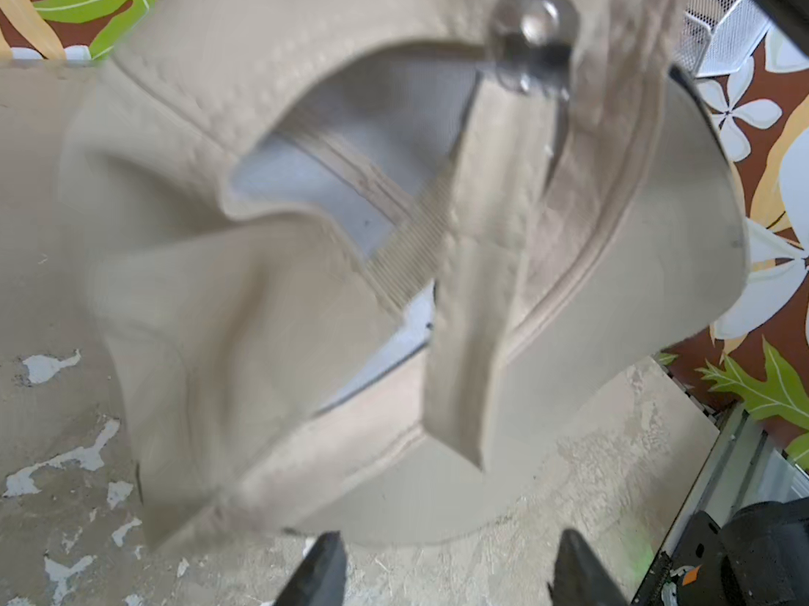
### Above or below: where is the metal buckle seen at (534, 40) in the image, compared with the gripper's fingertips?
The metal buckle seen at (534, 40) appears above the gripper's fingertips in the image.

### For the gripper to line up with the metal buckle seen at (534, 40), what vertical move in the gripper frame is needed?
8.4 centimetres up.

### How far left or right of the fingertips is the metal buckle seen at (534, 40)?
1.5 centimetres right.

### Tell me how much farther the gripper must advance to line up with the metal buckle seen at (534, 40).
4.3 centimetres or so.

